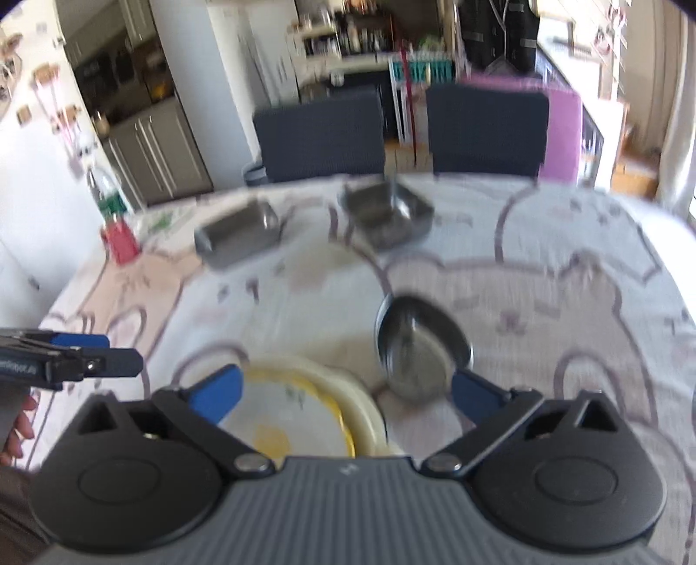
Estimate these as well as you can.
* **pixel column 96, row 177/pixel column 447, row 269 farther from lens:** pixel column 96, row 177
* **pixel column 566, row 256 depth (from camera):** 37.9 cm
* **3D dist pixel column 447, row 269 to pixel column 163, row 360:** 39.1 cm
* **farther one between pixel column 162, row 327 and pixel column 486, row 171:** pixel column 486, row 171
* **depth at pixel column 500, row 471:** 5.0 cm
* **distance from camera to pixel column 163, row 360:** 37.2 cm
* **3D dist pixel column 162, row 327 to pixel column 500, row 471:** 47.2 cm
